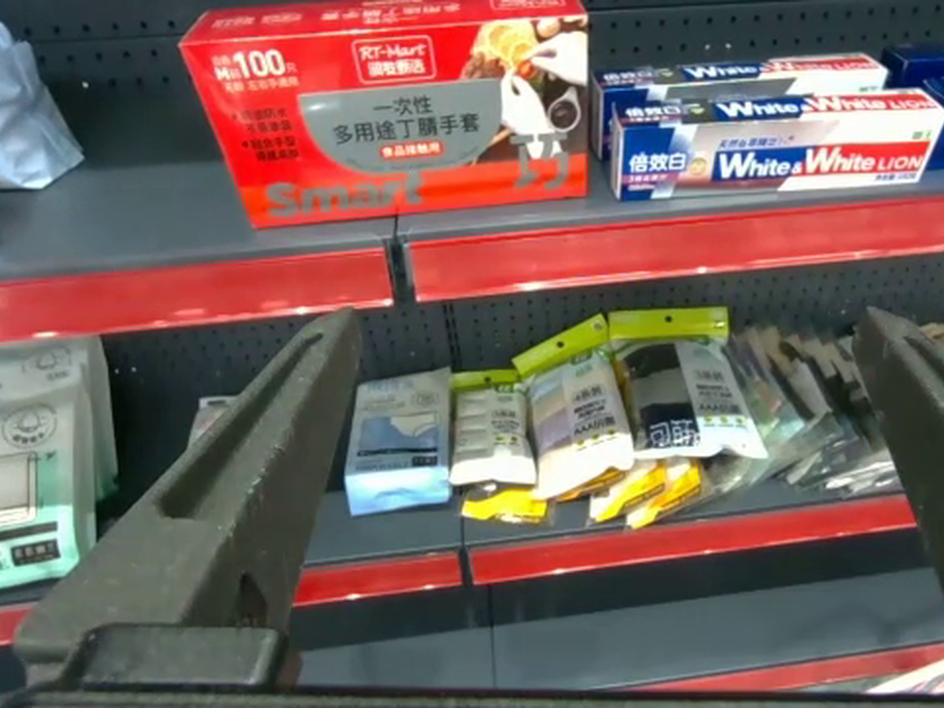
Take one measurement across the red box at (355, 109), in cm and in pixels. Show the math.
Physical size ≈ 22.8 cm
Edges: (210, 120), (585, 94)
Size in pixels = √((585 − 210)² + (120 − 94)²) = 376 px
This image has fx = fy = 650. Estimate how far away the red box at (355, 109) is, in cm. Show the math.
Distance = focal length × physical size ÷ size in pixels = 650 × 22.8 ÷ 376 = 39.4 cm
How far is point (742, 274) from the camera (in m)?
0.854
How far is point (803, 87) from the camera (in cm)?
47.6
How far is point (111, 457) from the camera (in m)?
0.765
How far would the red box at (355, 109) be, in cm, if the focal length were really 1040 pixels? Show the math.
Distance = focal length × physical size ÷ size in pixels = 1040 × 22.8 ÷ 376 = 63.1 cm
